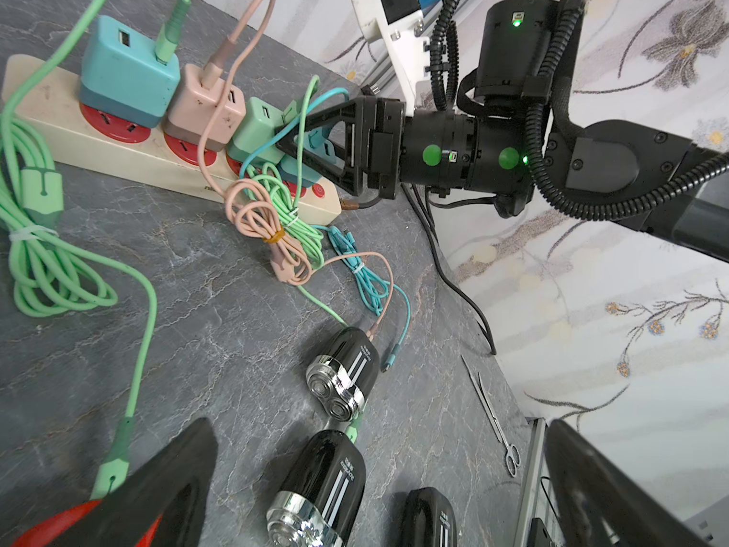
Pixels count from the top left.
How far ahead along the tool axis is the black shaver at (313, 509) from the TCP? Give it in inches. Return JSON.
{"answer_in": 1.7}

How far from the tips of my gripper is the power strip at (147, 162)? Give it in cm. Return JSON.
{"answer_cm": 22.9}

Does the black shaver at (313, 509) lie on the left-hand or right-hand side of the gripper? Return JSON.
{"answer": "left"}

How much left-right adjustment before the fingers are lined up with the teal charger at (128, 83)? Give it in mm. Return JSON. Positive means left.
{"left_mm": 150}

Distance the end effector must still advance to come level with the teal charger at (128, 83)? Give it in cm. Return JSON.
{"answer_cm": 14.9}

